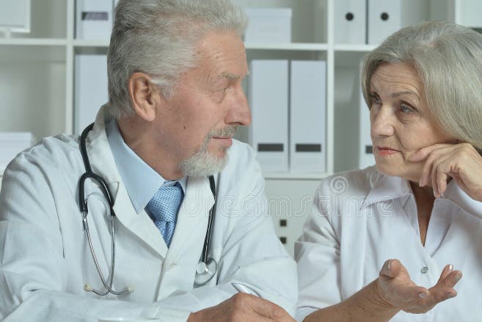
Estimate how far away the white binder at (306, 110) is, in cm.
255.5
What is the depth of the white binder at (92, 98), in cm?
249.6
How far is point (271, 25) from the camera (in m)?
2.621
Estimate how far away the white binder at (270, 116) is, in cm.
252.7
